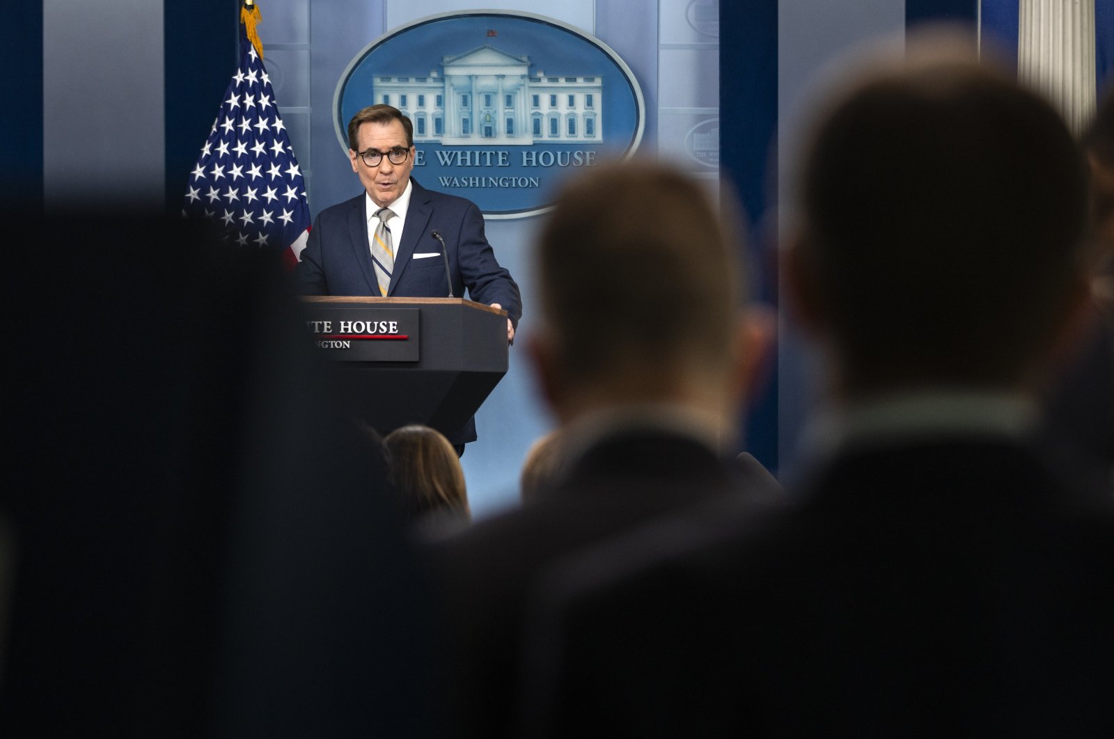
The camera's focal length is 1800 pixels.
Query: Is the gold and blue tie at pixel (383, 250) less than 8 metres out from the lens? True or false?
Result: True.
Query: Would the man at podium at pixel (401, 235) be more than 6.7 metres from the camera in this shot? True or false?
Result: False.
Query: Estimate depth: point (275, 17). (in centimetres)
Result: 507.8 centimetres.
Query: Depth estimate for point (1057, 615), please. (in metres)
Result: 1.766 metres.
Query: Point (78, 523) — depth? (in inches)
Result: 64.7 inches.
